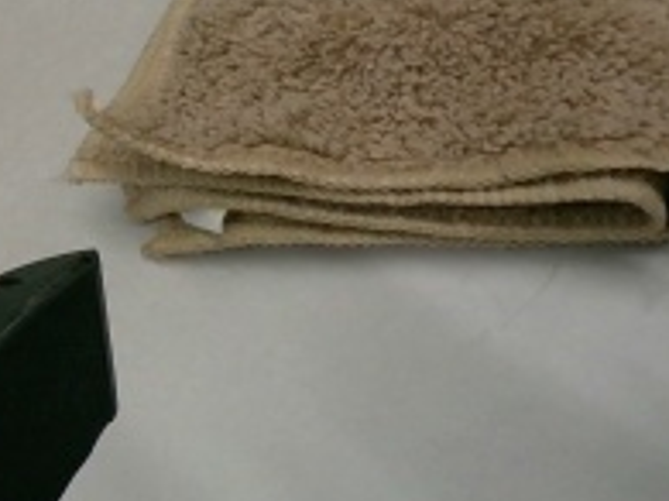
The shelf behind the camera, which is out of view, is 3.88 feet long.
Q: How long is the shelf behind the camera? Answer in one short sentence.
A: The shelf is 3.88 feet long.
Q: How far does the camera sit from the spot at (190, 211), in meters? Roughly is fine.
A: approx. 0.16 metres
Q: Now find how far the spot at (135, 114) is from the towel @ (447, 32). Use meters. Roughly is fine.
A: approx. 0.07 metres
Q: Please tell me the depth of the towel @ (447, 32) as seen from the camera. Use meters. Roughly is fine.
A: approx. 0.15 metres
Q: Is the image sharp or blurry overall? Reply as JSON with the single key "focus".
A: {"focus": "blurry"}
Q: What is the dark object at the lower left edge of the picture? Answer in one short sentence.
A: It looks like a finger of the robot's gripper.
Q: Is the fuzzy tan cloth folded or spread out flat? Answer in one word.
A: Folded
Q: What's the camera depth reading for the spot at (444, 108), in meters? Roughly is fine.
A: approx. 0.15 metres
